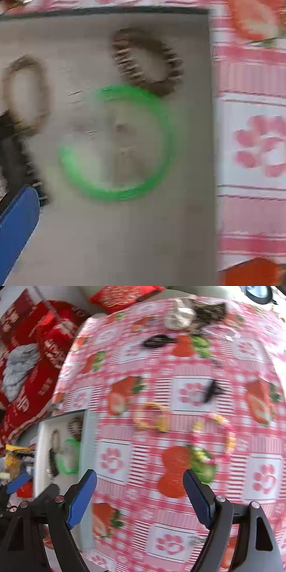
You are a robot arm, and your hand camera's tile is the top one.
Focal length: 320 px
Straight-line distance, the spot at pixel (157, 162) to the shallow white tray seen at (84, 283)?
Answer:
That's roughly 9.7 centimeters.
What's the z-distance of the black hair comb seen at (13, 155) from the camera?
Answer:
It's about 21.6 centimeters away.
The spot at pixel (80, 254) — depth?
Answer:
20.1 centimeters or so.
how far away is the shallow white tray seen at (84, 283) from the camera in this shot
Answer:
Roughly 19.7 centimeters.
